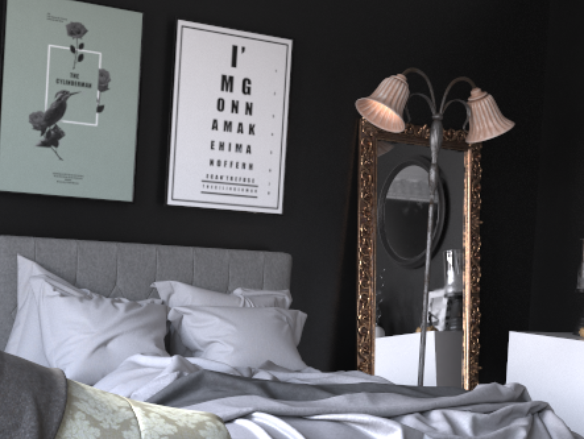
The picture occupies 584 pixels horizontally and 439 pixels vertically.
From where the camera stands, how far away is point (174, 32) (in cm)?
673

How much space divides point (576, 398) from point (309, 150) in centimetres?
222

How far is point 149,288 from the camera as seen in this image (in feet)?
21.4

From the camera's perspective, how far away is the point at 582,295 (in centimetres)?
779

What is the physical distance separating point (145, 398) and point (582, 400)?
10.2ft

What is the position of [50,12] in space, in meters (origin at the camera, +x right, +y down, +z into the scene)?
(-1.28, -1.10, 6.37)

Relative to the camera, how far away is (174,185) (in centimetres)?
674

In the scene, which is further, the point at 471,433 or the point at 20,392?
the point at 471,433

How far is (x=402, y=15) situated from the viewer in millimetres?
7616

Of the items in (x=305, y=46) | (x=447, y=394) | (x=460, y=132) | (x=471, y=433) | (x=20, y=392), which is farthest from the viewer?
(x=460, y=132)

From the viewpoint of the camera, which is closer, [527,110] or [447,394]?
[447,394]

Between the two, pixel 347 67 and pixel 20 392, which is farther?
pixel 347 67

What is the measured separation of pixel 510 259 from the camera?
812 centimetres

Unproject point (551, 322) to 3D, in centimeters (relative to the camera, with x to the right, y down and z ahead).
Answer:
(180, 71, 802)

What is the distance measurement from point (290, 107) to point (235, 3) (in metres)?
0.69

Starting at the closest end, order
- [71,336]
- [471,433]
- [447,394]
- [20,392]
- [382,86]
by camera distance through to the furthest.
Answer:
[20,392] → [471,433] → [447,394] → [71,336] → [382,86]

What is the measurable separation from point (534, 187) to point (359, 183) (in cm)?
154

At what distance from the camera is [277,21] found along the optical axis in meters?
7.14

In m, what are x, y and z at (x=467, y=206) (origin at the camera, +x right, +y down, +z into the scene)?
(1.18, -0.09, 7.80)

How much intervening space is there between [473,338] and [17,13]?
3567mm

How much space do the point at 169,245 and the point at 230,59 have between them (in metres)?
1.16

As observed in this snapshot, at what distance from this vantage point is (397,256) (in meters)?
7.49

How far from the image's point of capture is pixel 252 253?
6891mm
